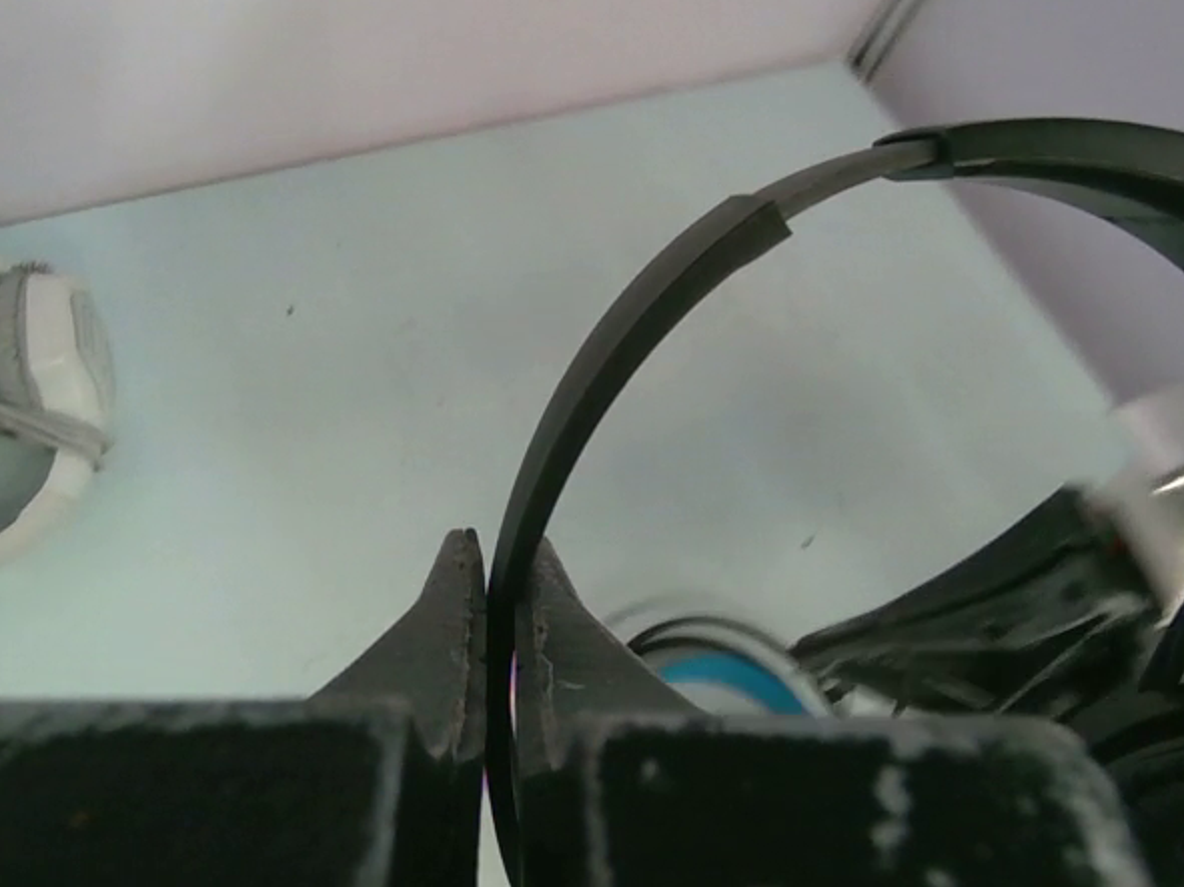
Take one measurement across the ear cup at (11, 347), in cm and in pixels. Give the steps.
Actual size ~ 7.8 cm
Opposite edges: (4, 280), (17, 405)
Size in pixels = sqrt((17 - 4)**2 + (405 - 280)**2) = 126 px
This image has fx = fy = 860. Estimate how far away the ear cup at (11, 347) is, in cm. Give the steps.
Depth = focal length * actual size / size in pixels = 860 * 7.8 / 126 = 53.2 cm
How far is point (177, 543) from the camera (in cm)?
55.9
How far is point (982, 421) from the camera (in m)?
0.740
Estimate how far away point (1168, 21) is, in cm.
68.9
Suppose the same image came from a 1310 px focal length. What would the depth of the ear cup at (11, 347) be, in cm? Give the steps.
Depth = focal length * actual size / size in pixels = 1310 * 7.8 / 126 = 81.1 cm
